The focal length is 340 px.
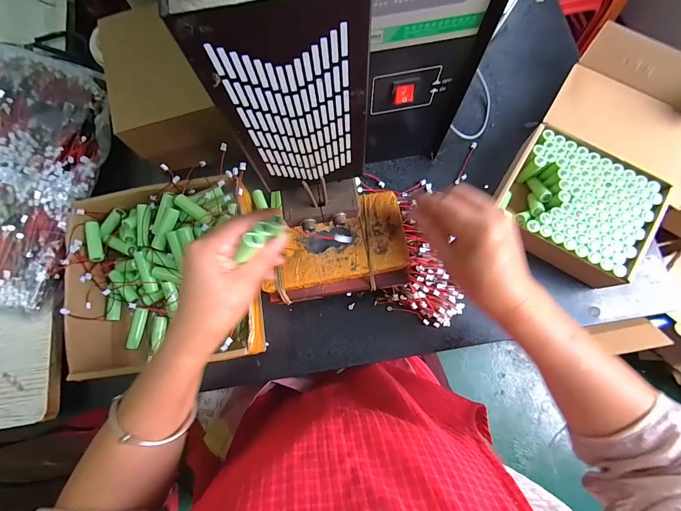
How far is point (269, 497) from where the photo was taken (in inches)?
8.35

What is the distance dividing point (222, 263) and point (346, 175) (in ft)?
0.39

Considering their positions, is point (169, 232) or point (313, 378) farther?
point (313, 378)

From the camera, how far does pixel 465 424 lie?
323 mm

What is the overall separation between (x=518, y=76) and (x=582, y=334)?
40.7 centimetres

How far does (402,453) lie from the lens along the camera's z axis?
0.24 meters

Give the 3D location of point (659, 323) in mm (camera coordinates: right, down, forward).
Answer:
(708, 151, 745)

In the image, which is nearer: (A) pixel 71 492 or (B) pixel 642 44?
(A) pixel 71 492

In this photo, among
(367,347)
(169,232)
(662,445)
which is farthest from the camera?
(367,347)

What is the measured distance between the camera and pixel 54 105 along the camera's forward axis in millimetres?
422

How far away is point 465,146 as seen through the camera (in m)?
0.46

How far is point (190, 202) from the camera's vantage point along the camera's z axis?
1.234 ft

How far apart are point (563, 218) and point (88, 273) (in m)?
0.56

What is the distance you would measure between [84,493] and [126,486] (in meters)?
0.03

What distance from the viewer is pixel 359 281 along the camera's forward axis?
1.130 feet

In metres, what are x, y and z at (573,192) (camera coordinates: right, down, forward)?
(0.273, -0.074, 0.392)

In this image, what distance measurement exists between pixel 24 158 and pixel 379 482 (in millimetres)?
505

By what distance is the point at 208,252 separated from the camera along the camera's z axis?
25.3cm

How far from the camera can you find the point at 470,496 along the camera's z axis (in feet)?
0.68

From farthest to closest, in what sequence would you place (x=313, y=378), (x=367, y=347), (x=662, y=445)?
1. (x=313, y=378)
2. (x=367, y=347)
3. (x=662, y=445)

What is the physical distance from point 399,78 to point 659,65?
0.39 m

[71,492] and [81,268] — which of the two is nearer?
[71,492]

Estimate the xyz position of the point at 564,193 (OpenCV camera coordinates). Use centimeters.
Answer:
(26.3, -7.3, 39.3)
